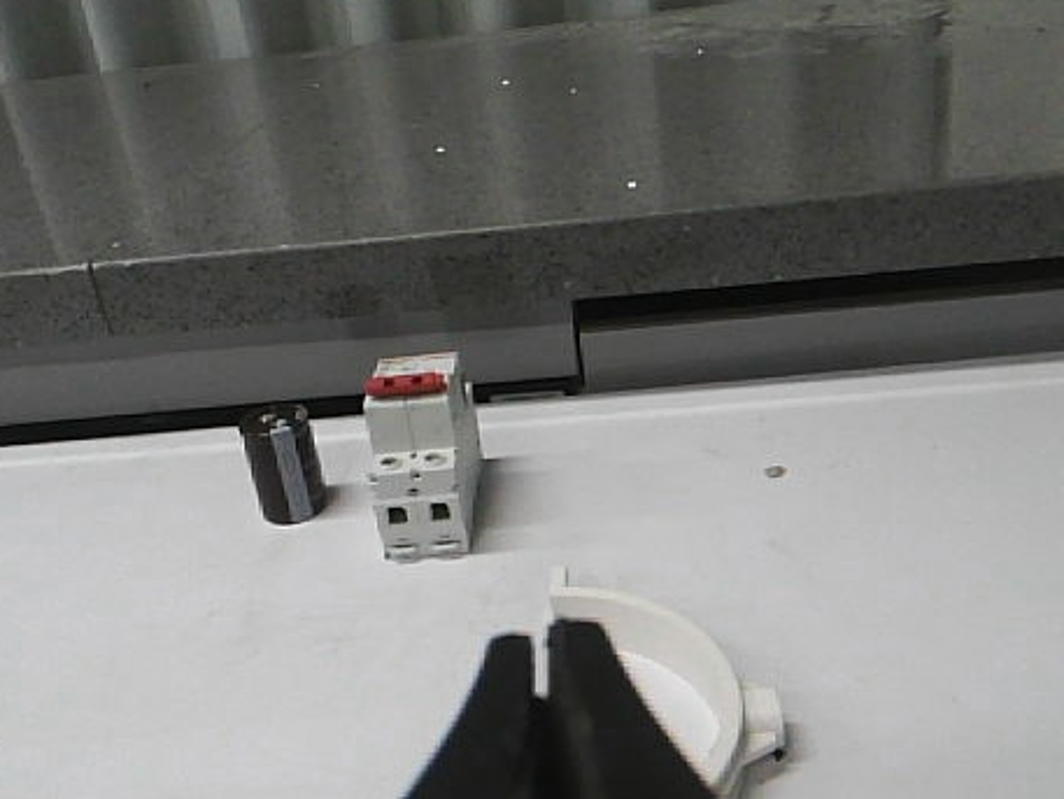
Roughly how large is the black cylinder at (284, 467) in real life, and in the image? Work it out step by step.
Actual size: about 5.0 cm
Opposite edges: (270, 409), (298, 519)
Apparent size = sqrt((298 - 270)^2 + (519 - 409)^2) = 114 px
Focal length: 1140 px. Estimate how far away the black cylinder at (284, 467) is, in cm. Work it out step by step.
Depth = focal length * actual size / apparent size = 1140 * 5.0 / 114 = 50.0 cm
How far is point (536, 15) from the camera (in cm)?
107.7
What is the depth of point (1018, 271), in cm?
56.5
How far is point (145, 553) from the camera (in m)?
0.501
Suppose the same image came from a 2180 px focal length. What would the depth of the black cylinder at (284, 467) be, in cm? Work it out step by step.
Depth = focal length * actual size / apparent size = 2180 * 5.0 / 114 = 95.6 cm
